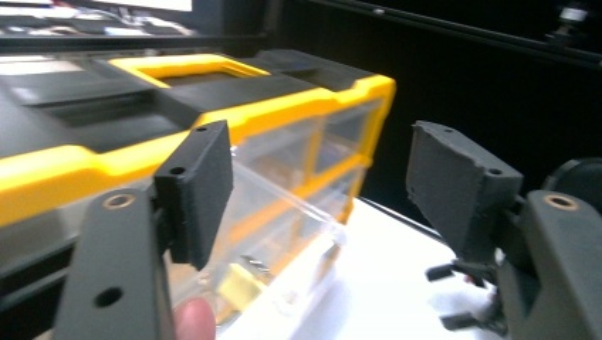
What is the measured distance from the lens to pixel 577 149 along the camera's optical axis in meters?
1.06

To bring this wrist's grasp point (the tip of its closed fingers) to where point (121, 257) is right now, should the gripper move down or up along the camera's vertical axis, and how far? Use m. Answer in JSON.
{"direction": "down", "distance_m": 0.021}

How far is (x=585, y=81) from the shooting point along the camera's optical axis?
996 millimetres

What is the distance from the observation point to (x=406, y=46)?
127.7 cm

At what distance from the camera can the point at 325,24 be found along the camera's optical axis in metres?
1.45

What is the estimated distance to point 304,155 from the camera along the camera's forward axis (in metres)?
0.29

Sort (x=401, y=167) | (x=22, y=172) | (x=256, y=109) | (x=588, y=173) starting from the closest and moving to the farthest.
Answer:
(x=22, y=172) < (x=256, y=109) < (x=588, y=173) < (x=401, y=167)

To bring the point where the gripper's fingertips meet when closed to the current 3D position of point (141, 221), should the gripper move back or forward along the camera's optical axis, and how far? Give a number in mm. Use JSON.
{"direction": "back", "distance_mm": 40}

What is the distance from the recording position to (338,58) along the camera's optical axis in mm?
1476

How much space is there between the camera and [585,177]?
3.128ft

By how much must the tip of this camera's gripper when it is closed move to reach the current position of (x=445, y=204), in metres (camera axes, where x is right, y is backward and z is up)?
(0.042, 0.008, -0.016)

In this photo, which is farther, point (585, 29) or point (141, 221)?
point (585, 29)

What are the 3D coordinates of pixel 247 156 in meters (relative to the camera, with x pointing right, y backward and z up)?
(-0.035, -0.206, 0.009)

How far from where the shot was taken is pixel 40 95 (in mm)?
170

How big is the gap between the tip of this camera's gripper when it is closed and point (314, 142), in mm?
183

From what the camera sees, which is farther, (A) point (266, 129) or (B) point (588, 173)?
(B) point (588, 173)

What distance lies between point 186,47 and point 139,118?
149.3 cm

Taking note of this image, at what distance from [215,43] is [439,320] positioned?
1543 mm

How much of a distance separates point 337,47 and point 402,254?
1157 millimetres

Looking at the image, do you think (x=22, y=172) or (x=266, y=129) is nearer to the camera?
(x=22, y=172)

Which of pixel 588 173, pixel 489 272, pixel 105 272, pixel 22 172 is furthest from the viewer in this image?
pixel 588 173

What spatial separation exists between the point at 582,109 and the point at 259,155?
1.28 metres

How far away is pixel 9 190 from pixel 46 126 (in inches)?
1.77

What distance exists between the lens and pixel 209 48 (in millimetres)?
1558

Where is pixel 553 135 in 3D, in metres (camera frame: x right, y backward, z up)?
(0.899, -1.090, 0.125)

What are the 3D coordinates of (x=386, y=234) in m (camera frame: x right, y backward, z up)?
(0.172, -0.619, -0.129)

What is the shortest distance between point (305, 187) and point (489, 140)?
1.17 meters
